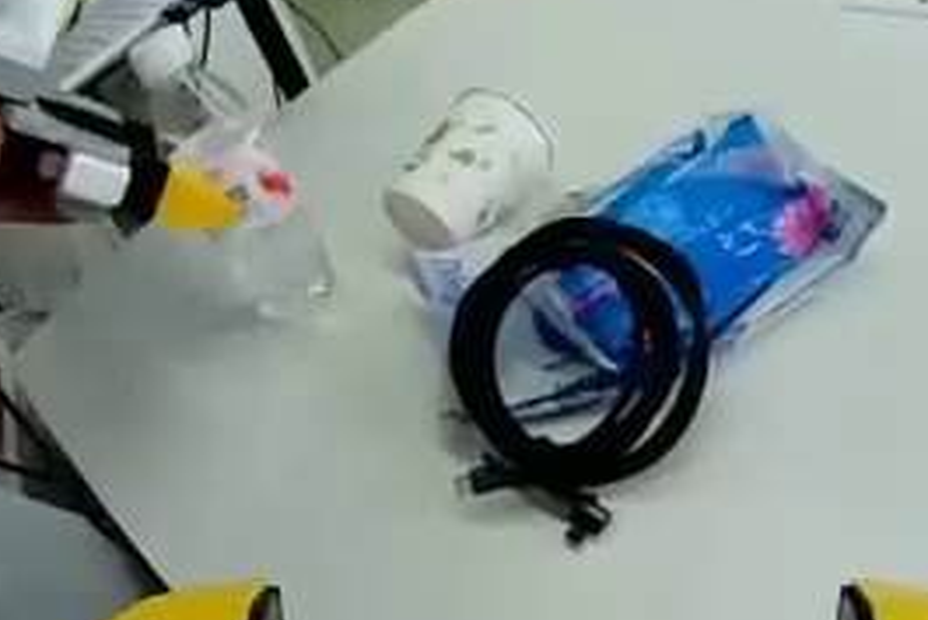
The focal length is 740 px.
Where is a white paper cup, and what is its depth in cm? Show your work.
Location: (485, 159)
Opposite edges: (404, 236), (528, 112)
Apparent span = sqrt((528 - 404)^2 + (236 - 112)^2) = 175 px
Real span ≈ 9.6 cm
Distance from the camera = focal length * real span / apparent span = 740 * 9.6 / 175 = 40.6 cm
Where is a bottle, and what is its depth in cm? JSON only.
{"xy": [204, 124], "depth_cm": 35.9}
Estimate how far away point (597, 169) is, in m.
0.44
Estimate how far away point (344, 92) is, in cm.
65.2
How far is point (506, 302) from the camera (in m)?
0.31
